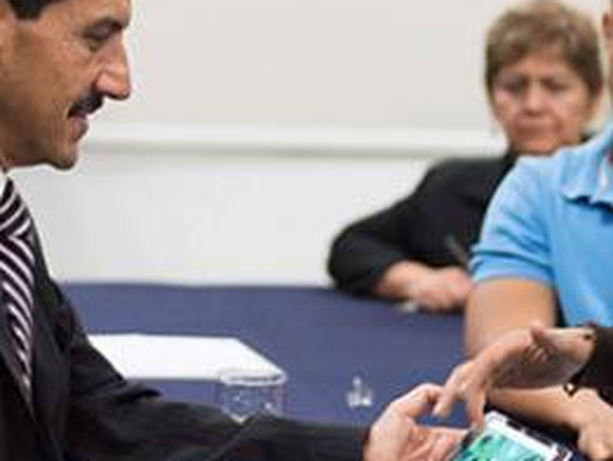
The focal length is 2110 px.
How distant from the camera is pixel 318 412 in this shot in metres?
3.38

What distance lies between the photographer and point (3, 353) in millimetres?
2421

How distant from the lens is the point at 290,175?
6.89 meters

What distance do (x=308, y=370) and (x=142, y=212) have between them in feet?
10.2

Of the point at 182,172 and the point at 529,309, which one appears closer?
the point at 529,309

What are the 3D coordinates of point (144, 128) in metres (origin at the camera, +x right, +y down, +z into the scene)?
(-0.52, -0.33, 6.82)

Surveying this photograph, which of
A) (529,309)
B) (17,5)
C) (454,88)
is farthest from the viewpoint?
(454,88)

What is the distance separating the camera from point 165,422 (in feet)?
9.35

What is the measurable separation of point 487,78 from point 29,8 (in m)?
2.89

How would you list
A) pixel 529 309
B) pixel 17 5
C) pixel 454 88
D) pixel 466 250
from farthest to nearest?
pixel 454 88
pixel 466 250
pixel 529 309
pixel 17 5

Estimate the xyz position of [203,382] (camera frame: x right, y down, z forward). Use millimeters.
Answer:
(-176, 258, 3598)

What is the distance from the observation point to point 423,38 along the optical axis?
22.3 ft

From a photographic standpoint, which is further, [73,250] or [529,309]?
[73,250]

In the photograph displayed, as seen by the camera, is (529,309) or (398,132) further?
(398,132)

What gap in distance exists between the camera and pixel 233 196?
689 cm

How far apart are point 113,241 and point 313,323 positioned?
2.54m

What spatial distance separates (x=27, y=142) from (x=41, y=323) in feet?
0.77

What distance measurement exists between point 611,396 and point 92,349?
740mm

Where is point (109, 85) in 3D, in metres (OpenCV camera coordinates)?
(-0.24, -0.18, 2.62)

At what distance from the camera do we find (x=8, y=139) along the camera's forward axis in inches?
101

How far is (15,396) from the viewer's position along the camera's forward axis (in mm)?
2456

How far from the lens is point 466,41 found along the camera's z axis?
22.3 ft

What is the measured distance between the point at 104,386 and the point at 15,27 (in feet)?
1.92
